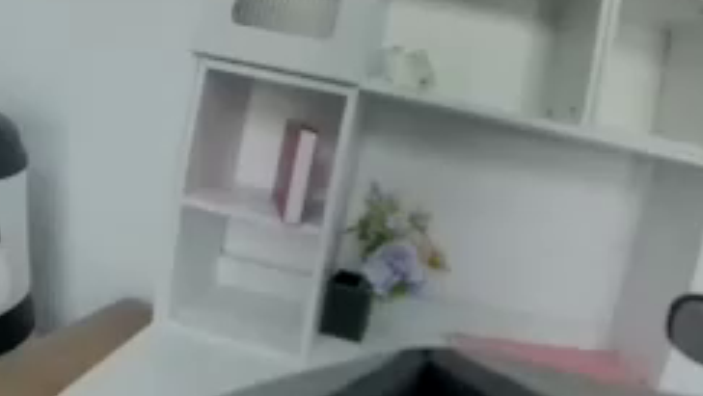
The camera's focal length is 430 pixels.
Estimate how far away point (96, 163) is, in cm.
93.2
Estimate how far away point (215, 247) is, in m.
0.901
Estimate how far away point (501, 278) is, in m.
0.962
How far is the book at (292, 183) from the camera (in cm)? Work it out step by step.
Real span ≈ 15.7 cm
Endpoints: (286, 219), (303, 125)
Span in pixels = √((303 - 286)² + (219 - 125)²) = 96 px
Depth = focal length × real span / span in pixels = 430 × 15.7 / 96 = 70.3 cm
